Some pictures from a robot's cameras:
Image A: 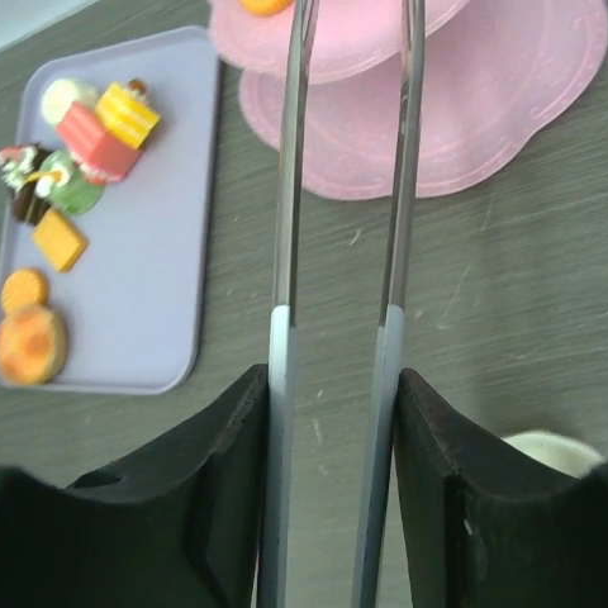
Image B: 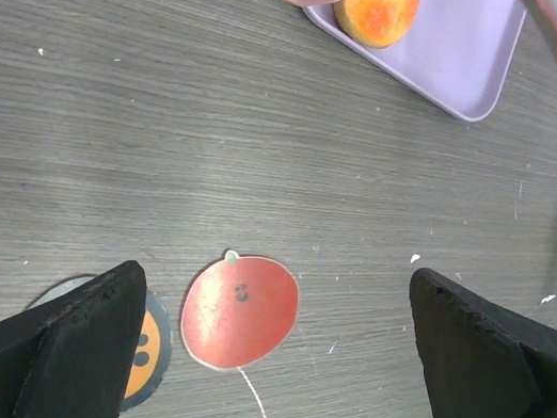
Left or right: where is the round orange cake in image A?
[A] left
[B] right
[A]
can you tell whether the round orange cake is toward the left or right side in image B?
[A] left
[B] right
[B]
